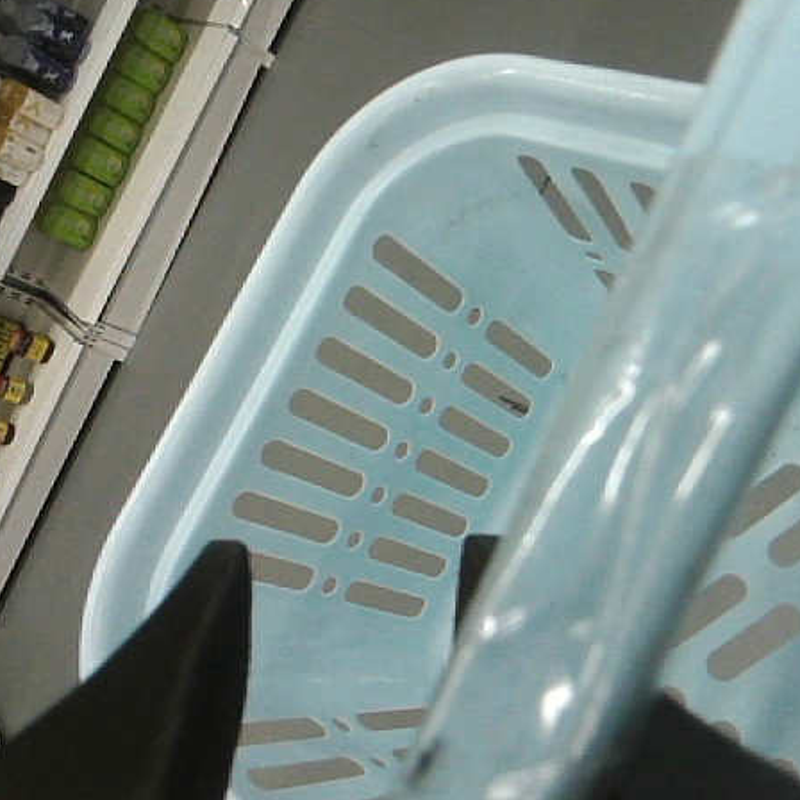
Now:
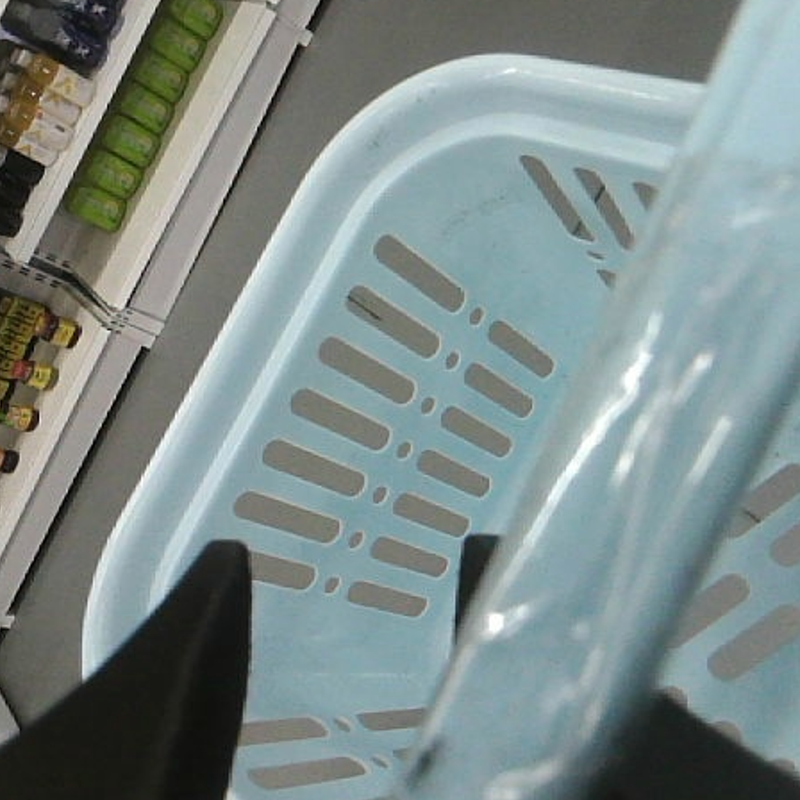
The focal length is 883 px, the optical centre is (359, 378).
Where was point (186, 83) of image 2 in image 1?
[154, 104]
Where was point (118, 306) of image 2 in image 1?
[91, 321]
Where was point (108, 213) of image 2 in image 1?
[79, 231]
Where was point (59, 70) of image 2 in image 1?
[29, 94]
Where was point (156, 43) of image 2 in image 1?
[123, 67]
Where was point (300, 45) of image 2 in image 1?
[263, 66]
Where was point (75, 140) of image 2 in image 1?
[46, 161]
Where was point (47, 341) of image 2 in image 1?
[21, 357]
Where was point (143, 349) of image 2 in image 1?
[116, 362]
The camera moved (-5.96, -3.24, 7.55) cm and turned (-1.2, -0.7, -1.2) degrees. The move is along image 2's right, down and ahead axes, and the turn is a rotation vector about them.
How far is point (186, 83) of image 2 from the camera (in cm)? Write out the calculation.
Same point in image 1: (154, 104)
Lens distortion: small
With the camera's turn undone = (154, 104) rotated by (1.2, 0.7, 1.2) degrees = (170, 80)
Shift in x = 170 − 186 = -16 px
Pixels from centre = 170 − 359 = -189 px
Depth = (focal length × move right − pixels from centre × move ahead) / shift = (883 × (-5.96) − (-189) × 7.55) / (-16) = (-5262.68 − (-1426.95)) / (-16) = -3835.73 / (-16) = 239.7 cm
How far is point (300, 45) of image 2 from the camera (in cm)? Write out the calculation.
Same point in image 1: (263, 66)
Lens distortion: small
With the camera's turn undone = (263, 66) rotated by (1.2, 0.7, 1.2) degrees = (280, 44)
Shift in x = 280 − 300 = -20 px
Pixels from centre = 280 − 359 = -79 px
Depth = (focal length × move right − pixels from centre × move ahead) / shift = (883 × (-5.96) − (-79) × 7.55) / (-20) = (-5262.68 − (-596.45)) / (-20) = -4666.23 / (-20) = 233.3 cm
